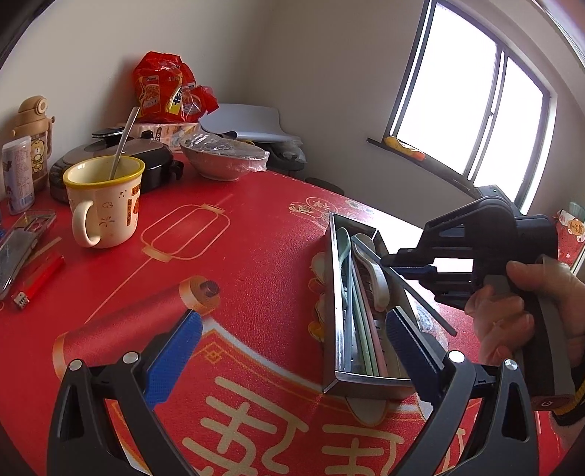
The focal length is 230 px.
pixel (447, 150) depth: 119.7 cm
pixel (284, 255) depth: 29.4 cm
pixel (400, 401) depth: 14.6 cm
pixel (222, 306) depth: 19.4 cm
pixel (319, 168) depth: 128.3 cm
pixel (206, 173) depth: 42.6 cm
